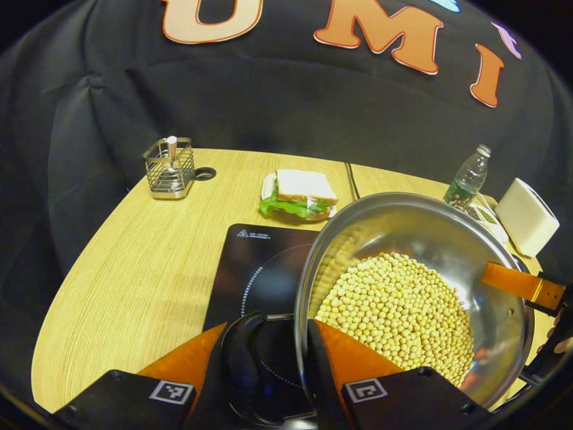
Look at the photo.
Prompt: Please compute the straight-line distance between the induction cooktop at column 257, row 266 and the surface at column 352, row 312.
Response: In the real scene, the induction cooktop at column 257, row 266 and the surface at column 352, row 312 are separated by 4.5 inches, point to point.

Prompt: From this vantage point, how far off is the surface at column 459, row 218?
Response: The distance between the camera and the surface at column 459, row 218 comes out to 8.4 inches.

Prompt: The surface at column 84, row 134 vs the induction cooktop at column 257, row 266: is the first one nearer the camera? Reply YES or NO.
Response: NO

Prompt: Report the depth value at the surface at column 352, row 312.
Response: The surface at column 352, row 312 appears at a camera distance of 6.7 inches.

